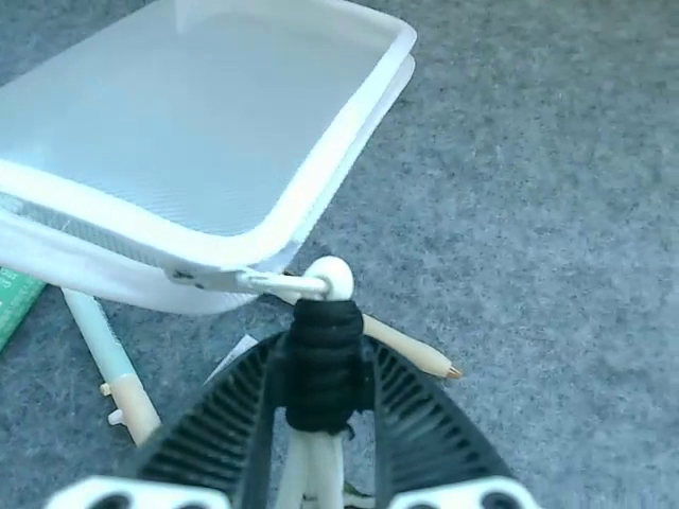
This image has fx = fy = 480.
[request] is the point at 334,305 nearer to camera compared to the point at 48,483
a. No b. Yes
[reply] b
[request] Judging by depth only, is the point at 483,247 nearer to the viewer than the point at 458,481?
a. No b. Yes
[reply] a
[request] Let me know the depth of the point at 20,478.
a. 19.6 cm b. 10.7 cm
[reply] a
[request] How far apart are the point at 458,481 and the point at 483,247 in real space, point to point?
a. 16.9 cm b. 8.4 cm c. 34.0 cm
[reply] a
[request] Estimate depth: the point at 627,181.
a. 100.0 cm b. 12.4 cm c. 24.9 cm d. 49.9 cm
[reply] c
